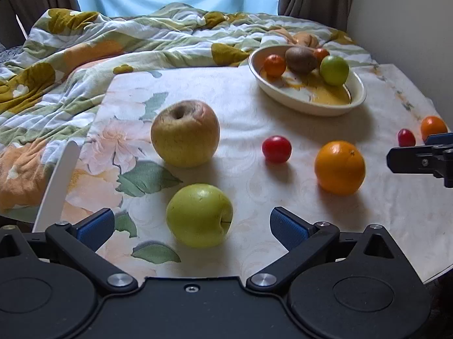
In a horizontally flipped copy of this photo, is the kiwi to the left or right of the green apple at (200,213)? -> left
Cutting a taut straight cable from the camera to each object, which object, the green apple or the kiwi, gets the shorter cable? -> the green apple
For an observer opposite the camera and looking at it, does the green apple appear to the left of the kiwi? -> no
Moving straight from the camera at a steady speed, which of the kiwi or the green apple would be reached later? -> the kiwi
